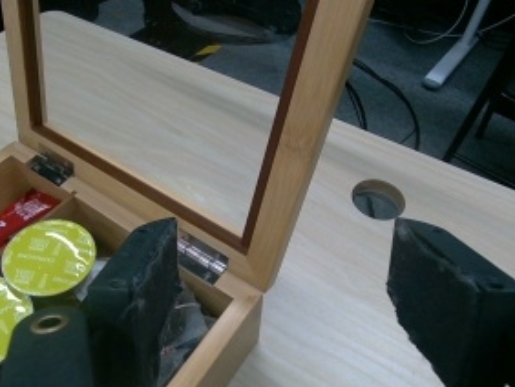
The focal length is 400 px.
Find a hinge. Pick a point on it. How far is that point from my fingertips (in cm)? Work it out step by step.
Where the fingertips would meet: pixel (280, 242), depth ≈ 11.2 cm
Hinge: pixel (203, 260), depth ≈ 24.4 cm
Ahead = object depth − fingertip depth = 24.4 − 11.2 = 13.2 cm
Right of the fingertips ≈ -3.7 cm
Down from the fingertips ≈ 1.9 cm
Distance = √(ahead² + right² + down²) = √(13.2² + (-3.7)² + 1.9²) = 13.8 cm
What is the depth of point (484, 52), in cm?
172.2
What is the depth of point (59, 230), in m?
0.254
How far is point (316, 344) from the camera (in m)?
0.289
